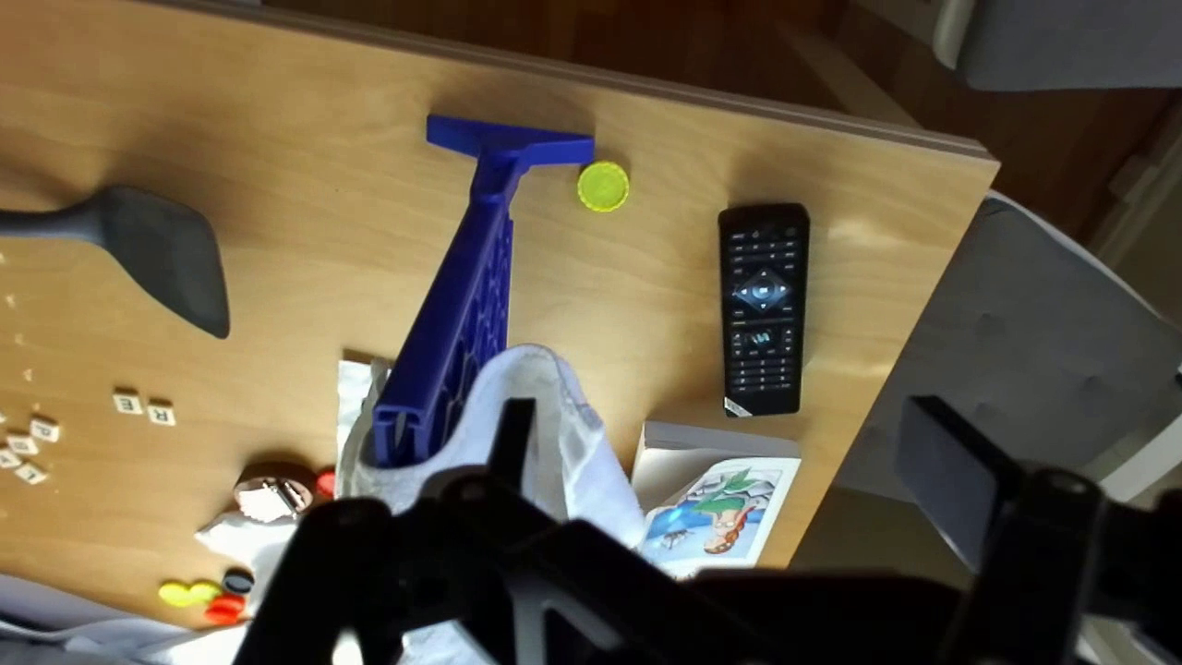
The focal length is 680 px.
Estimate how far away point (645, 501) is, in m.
0.559
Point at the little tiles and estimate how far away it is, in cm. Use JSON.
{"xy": [159, 414], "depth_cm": 56.0}
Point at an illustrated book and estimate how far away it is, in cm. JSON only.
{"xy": [720, 516], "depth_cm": 55.5}
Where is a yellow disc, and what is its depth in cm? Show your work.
Position in the image: (603, 187)
Edges: (576, 187), (630, 187)
Size in the image = 630 - 576 = 54 px
Actual size ≈ 3.4 cm
Distance from the camera = focal length × actual size / size in the image = 680 × 3.4 / 54 = 42.8 cm
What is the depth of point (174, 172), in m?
0.435
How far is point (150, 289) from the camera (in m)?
0.463
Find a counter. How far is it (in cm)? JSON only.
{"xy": [306, 278], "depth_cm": 47.9}
